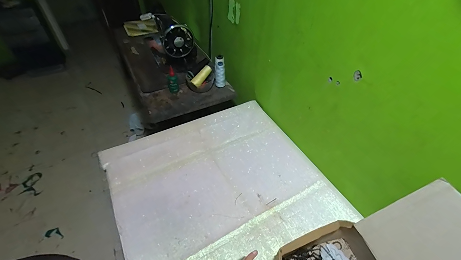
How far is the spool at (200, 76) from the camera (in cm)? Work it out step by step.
Endpoints: (211, 67), (193, 85)
Actual size ≈ 10.6 cm
Apparent size = √((211 − 193)² + (85 − 67)²) = 25 px
Focal length ≈ 230 px
Distance from the camera = focal length × actual size / apparent size = 230 × 10.6 / 25 = 97.5 cm
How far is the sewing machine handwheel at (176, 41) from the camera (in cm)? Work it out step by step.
Endpoints: (177, 24), (177, 58)
Actual size ≈ 14.4 cm
Apparent size = 58 − 24 = 34 px
Distance from the camera = focal length × actual size / apparent size = 230 × 14.4 / 34 = 97.4 cm
